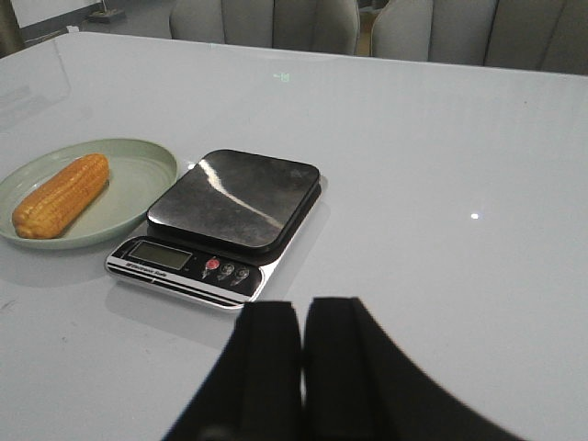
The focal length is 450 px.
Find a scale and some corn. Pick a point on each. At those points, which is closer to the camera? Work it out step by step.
Scale: pixel (215, 236), depth ≈ 40.1 cm
Corn: pixel (51, 207), depth ≈ 44.3 cm
Compare the depths: 40.1 < 44.3
Closer to the camera: scale
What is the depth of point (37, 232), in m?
0.430
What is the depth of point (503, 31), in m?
1.064
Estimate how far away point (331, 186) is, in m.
0.526
